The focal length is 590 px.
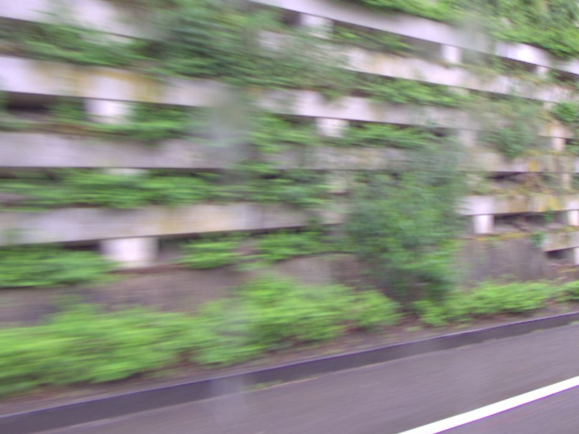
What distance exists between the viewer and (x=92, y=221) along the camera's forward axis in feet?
16.8

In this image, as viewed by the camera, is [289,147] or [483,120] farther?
[483,120]

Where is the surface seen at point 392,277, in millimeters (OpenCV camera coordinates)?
(1091, 623, 6202)

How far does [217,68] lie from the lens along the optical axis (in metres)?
5.98

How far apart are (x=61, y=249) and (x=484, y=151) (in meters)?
5.43

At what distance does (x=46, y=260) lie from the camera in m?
4.90

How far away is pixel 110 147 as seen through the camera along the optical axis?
5305 millimetres

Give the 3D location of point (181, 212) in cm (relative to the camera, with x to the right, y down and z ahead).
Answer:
(-94, -4, 547)

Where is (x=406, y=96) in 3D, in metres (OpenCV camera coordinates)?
(1.45, -1.43, 7.20)

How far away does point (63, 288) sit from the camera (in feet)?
15.9

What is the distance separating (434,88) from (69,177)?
5026 mm

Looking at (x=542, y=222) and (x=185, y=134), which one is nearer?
(x=185, y=134)

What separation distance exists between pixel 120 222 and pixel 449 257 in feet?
11.9

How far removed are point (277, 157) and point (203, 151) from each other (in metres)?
0.83

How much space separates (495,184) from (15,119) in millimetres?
6089

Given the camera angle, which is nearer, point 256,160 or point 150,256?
point 150,256

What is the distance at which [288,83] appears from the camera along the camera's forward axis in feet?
20.9

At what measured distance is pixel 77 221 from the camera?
5.02m

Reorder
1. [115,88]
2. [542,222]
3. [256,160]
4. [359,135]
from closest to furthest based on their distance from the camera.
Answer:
1. [115,88]
2. [256,160]
3. [359,135]
4. [542,222]

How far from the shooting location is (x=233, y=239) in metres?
5.67

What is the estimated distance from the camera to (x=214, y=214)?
5.67m

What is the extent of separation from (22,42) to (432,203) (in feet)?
14.3

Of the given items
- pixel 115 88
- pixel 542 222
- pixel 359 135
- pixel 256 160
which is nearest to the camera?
pixel 115 88
